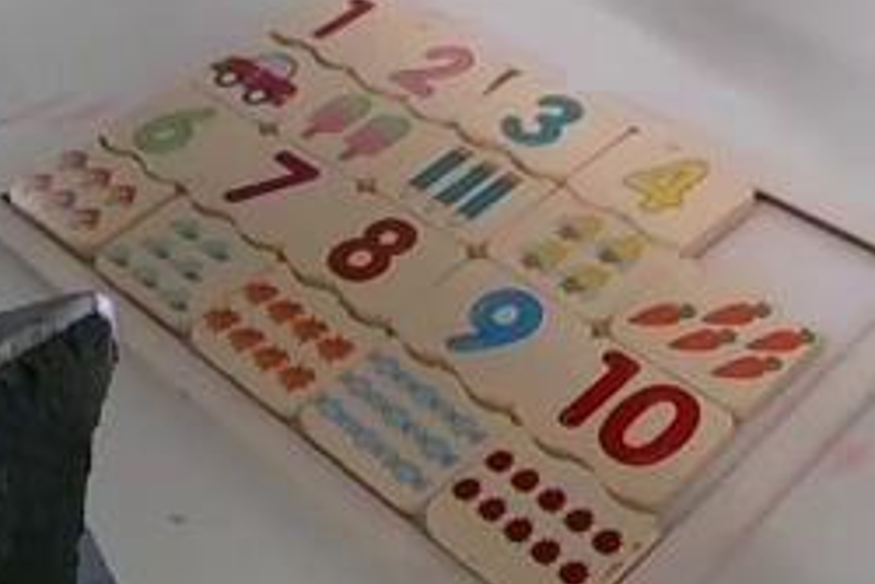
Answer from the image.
Smaller in real life: the ice-lolly picture tile or the puzzle board seen at 505,312?
Answer: the ice-lolly picture tile
Is the ice-lolly picture tile found to the left or right of the puzzle board seen at 505,312 in this wrist-cam image?
Answer: left
